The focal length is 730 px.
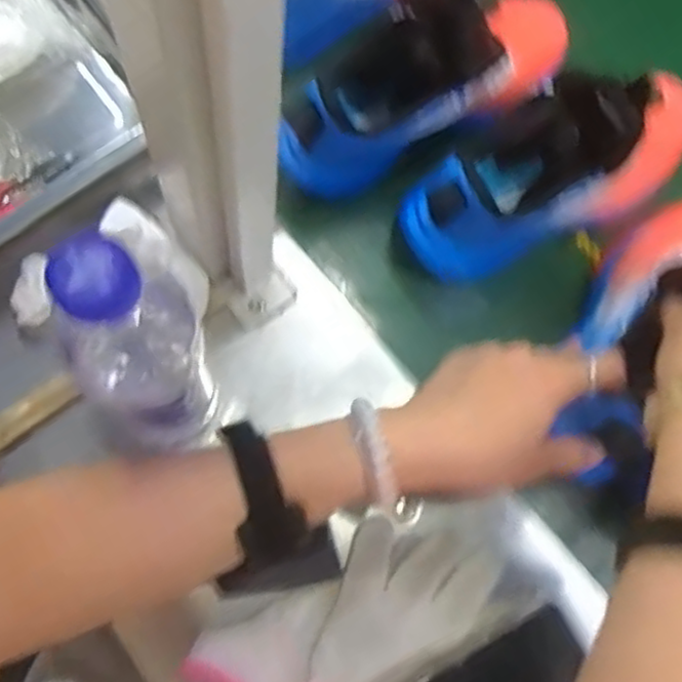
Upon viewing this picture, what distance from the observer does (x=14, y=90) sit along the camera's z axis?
0.48 meters

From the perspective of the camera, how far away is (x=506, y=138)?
486 mm

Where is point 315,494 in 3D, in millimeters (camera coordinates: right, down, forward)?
(-13, 76, 361)

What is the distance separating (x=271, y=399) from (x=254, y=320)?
53 millimetres

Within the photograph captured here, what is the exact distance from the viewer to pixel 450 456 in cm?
36.7

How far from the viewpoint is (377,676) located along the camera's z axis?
0.42 m

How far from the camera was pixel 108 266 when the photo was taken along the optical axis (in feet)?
0.78

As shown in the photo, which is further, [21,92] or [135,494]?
[21,92]

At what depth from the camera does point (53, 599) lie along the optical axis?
35.1cm

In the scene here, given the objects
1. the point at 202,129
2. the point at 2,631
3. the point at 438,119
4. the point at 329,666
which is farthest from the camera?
the point at 438,119

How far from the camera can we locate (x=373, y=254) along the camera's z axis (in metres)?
0.53

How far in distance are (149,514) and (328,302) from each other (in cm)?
18.9

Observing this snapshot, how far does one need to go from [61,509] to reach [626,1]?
603mm

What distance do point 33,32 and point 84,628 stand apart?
0.38 metres

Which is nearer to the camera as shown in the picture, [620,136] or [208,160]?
[208,160]

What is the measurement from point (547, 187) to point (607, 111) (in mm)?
54

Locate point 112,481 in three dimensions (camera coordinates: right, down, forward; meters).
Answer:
(-0.116, 0.071, 0.363)

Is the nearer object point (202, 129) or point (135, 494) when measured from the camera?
point (202, 129)

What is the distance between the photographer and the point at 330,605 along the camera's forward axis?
42.4 cm

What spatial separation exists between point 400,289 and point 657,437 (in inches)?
9.11

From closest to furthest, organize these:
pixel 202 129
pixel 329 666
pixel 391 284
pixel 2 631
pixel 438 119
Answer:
pixel 202 129
pixel 2 631
pixel 329 666
pixel 438 119
pixel 391 284

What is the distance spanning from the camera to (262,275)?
0.46 metres

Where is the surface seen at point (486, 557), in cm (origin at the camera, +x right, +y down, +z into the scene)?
(8.6, 12.8, 44.3)
